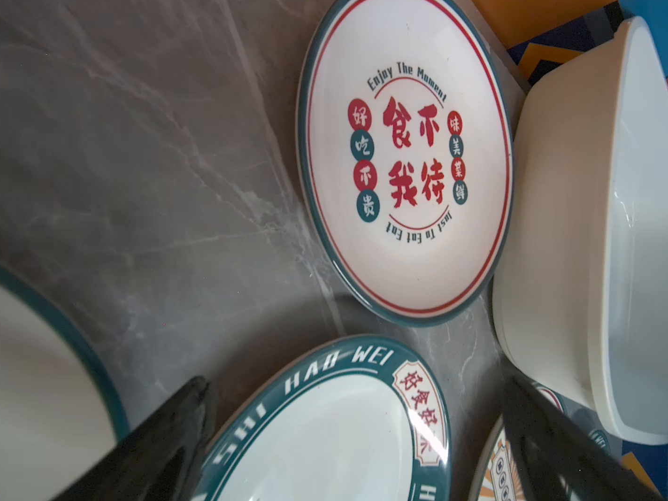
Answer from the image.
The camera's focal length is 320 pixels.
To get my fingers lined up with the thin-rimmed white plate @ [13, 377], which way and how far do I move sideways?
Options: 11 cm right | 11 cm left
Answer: 11 cm left
